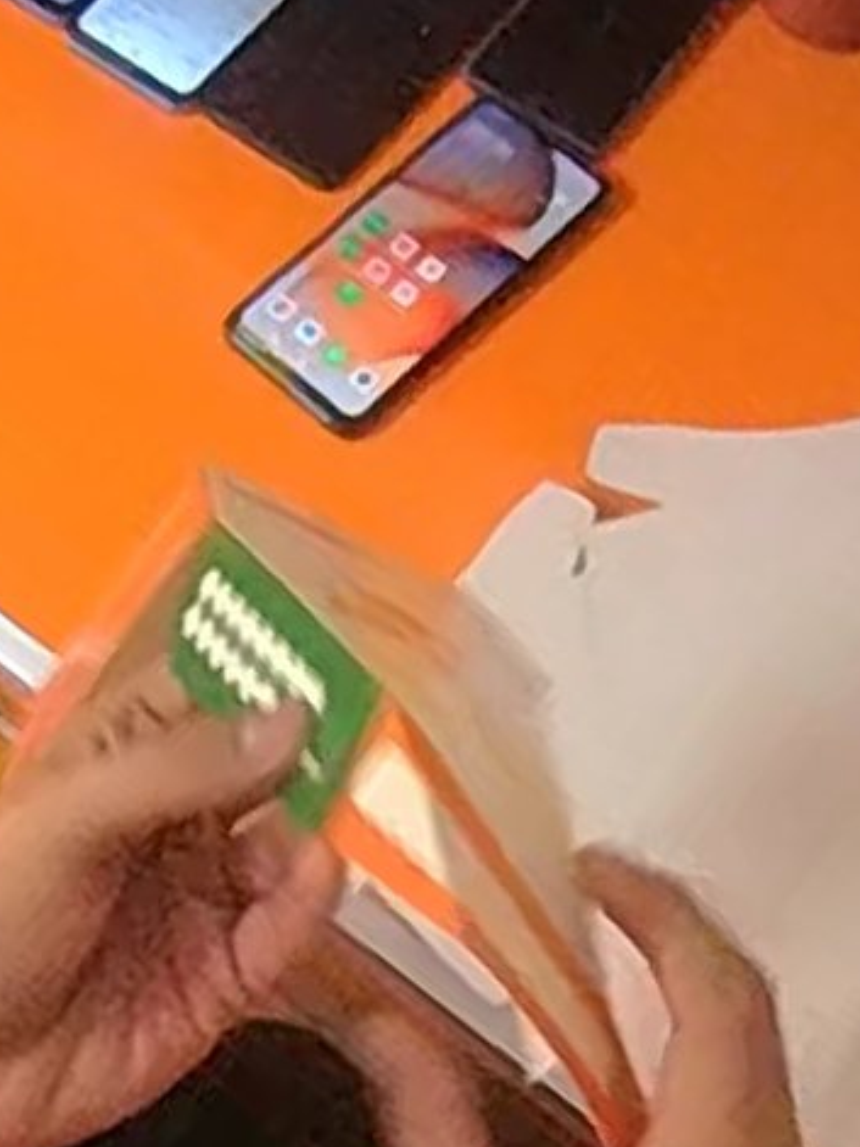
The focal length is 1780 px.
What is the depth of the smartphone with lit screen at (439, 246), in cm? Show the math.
Edge pixels: (281, 389), (553, 139)
True size ≈ 16.3 cm
Size in pixels = √((553 - 281)² + (389 - 139)²) = 369 px
Depth = focal length · true size / size in pixels = 1780 · 16.3 / 369 = 78.6 cm
